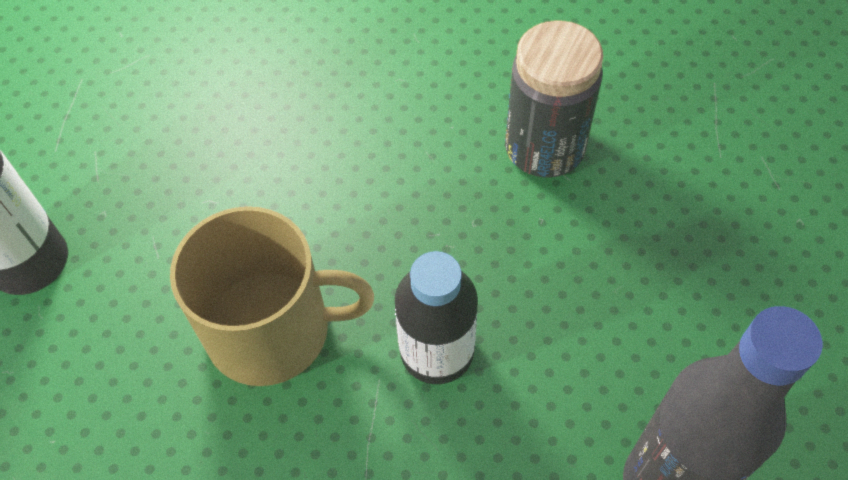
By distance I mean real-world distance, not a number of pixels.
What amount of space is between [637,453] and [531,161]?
0.790 feet

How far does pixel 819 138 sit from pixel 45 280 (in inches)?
23.86

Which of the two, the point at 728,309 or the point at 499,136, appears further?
the point at 499,136

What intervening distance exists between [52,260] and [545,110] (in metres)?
0.372

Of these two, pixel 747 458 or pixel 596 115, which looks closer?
pixel 747 458

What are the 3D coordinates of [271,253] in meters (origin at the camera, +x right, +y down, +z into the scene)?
(-0.107, 0.010, 0.635)

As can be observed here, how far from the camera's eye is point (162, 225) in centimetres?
69.1

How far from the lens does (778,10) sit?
78.8cm

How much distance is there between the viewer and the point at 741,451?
0.442m

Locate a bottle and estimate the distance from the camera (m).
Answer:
(728, 405), 0.427 m

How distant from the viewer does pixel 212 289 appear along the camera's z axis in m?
0.637

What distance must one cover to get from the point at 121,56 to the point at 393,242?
30.3cm

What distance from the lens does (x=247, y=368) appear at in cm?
59.6

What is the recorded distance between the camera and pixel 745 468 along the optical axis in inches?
17.82

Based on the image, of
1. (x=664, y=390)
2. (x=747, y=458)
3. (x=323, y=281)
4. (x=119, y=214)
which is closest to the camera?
(x=747, y=458)

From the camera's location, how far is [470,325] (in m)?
0.563

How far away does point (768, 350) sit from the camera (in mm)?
382

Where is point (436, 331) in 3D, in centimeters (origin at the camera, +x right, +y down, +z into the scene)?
(0.8, 5.6, 55.1)
